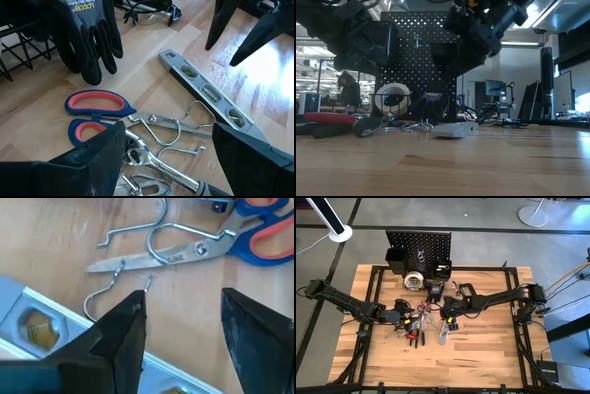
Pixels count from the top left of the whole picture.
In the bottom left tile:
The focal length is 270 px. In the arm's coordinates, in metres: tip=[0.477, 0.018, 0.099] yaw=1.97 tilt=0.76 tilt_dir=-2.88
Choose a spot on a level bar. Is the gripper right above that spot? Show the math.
Level bar: pixel (34, 321)
Spot straight below the gripper: (152, 332)
Offset right in the image ≈ -0.083 m
Offset up in the image ≈ 0.005 m
Image right, in the arm's axes = (cos(yaw), sin(yaw)) = (cos(1.97), sin(1.97)) = (-0.389, 0.921)
Image up, in the arm's axes = (-sin(yaw), cos(yaw)) = (-0.921, -0.389)
Move = offset right * image right + offset up * image up = -0.083 * (-0.389, 0.921) + 0.005 * (-0.921, -0.389) = (0.028, -0.078) m
Goal = tip + move = (0.477, 0.018) + (0.028, -0.078) = (0.505, -0.060) m
Length of the move = sqrt(0.028^2 + (-0.078)^2) = 0.083 m
Lined up (within 0.02 m)? 0.083 >= 0.02, so no
